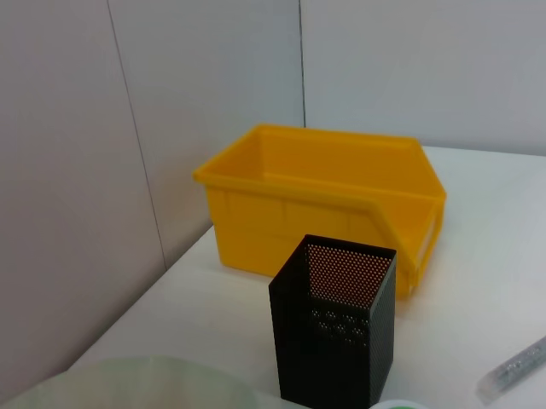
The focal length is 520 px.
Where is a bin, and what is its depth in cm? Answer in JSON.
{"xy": [324, 205], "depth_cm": 45.6}
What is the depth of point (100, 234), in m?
0.491
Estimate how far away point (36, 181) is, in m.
0.417
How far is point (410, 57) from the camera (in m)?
0.767
